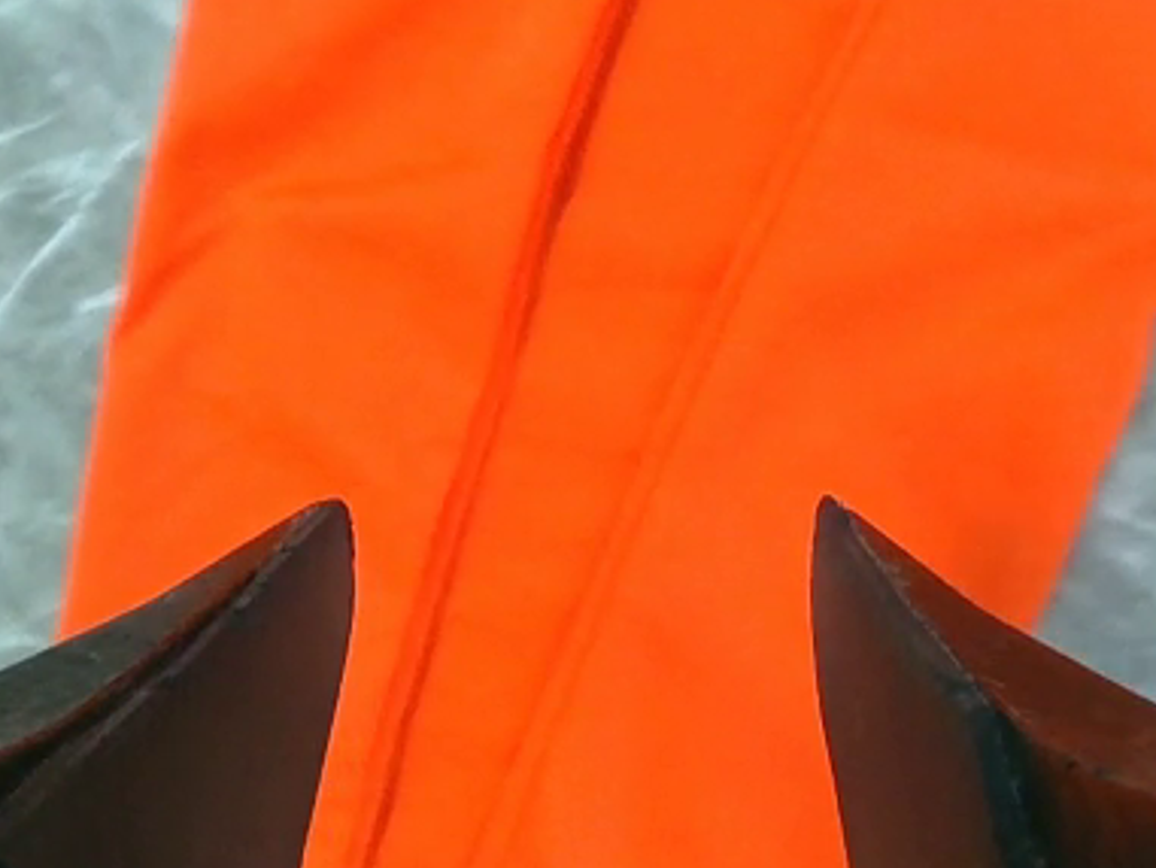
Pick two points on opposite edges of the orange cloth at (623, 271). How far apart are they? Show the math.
Actual span ~ 23.9 cm
Opposite edges: (158, 143), (1126, 410)
Span in the image = sqrt((1126 - 158)**2 + (410 - 143)**2) = 1004 px
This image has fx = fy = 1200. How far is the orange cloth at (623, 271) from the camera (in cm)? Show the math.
Depth = focal length * actual span / span in the image = 1200 * 23.9 / 1004 = 28.6 cm
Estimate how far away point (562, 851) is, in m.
0.315
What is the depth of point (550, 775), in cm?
31.2
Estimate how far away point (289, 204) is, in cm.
29.7
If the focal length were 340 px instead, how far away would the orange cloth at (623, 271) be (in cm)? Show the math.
Depth = focal length * actual span / span in the image = 340 * 23.9 / 1004 = 8.1 cm
